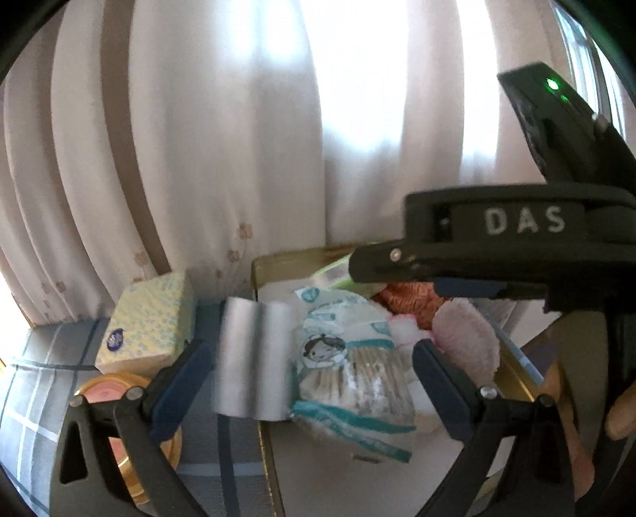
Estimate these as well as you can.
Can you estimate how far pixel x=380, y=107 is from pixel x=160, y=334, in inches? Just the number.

12.4

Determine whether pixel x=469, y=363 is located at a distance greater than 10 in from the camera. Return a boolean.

false

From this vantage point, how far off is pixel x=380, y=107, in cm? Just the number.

21.2

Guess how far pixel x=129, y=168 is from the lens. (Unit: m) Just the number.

0.187

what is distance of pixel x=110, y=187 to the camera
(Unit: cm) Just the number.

17.9

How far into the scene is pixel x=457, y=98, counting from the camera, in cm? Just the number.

19.8

